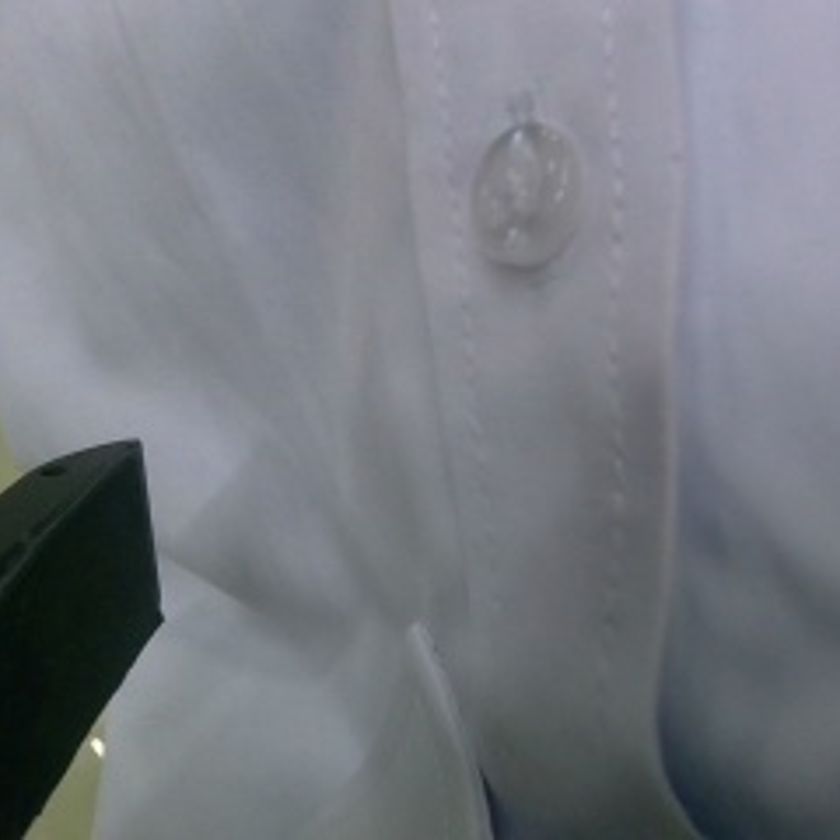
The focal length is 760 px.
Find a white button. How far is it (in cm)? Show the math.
Location: (526, 190)
Edge pixels: (526, 103), (526, 267)
Size in the image = 267 - 103 = 164 px
Real size ≈ 1.1 cm
Distance = focal length * real size / size in the image = 760 * 1.1 / 164 = 5.1 cm
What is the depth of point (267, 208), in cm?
8.3
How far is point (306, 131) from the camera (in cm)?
7.8
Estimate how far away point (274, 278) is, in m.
0.086
